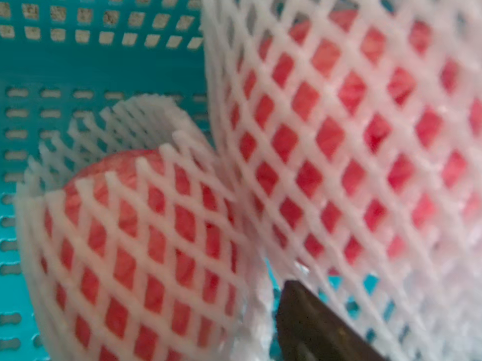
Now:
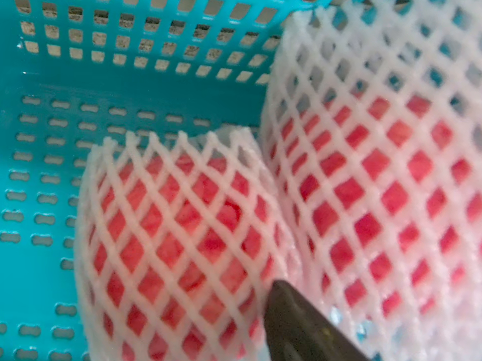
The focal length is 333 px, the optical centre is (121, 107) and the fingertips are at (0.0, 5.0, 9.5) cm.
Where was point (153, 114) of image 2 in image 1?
[58, 91]
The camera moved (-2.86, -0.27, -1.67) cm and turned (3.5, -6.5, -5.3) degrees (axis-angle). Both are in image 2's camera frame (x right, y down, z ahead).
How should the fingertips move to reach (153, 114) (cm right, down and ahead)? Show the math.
In image 1: (58, 91)
Lens distortion: small
With the camera's turn undone = (58, 91) rotated by (-3.5, 6.5, 5.3) degrees = (97, 108)
Parallax in x = 97 - 153 = -56 px
Pixels from centre = 97 - 121 = -24 px
Depth = (focal length * move right - pixels from centre * move ahead) / parallax = (333 * (-2.86) - (-24) * (-1.67)) / (-56) = (-952.38 - 40.08) / (-56) = -992.46 / (-56) = 17.7 cm
Right of the camera = (x - centre x) * depth / focal length = (153 - 121) * 17.7 / 333 = 1.7 cm
Down from the camera = (y - centre y) * depth / focal length = (114 - 107) * 17.7 / 333 = 0.4 cm
From the fingertips = (right, down, depth) - fingertips = (1.7, 0.4, 17.7) - (0.0, 5.0, 9.5) = (1.7, -4.6, 8.2) cm
Is that point where the fingertips would close? no
